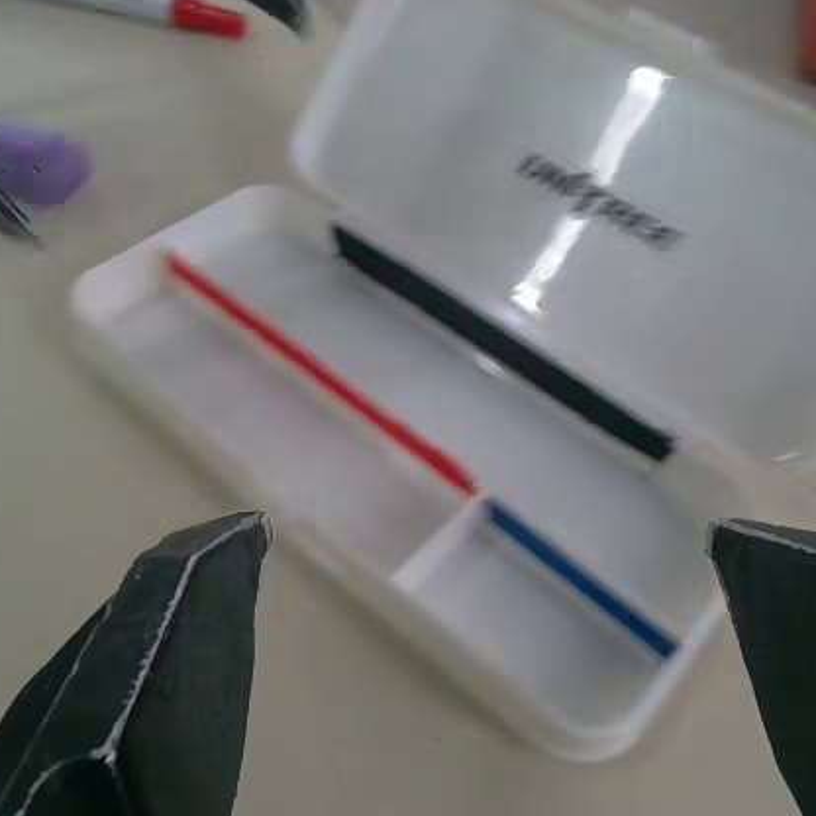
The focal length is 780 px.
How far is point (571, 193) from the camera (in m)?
0.221
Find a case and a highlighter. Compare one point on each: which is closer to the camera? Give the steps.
Case: at (540, 377), depth ≈ 22.2 cm
Highlighter: at (8, 159), depth ≈ 25.8 cm
Depths: 22.2 < 25.8
Closer: case
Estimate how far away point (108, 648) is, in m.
0.065
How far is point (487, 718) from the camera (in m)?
0.171
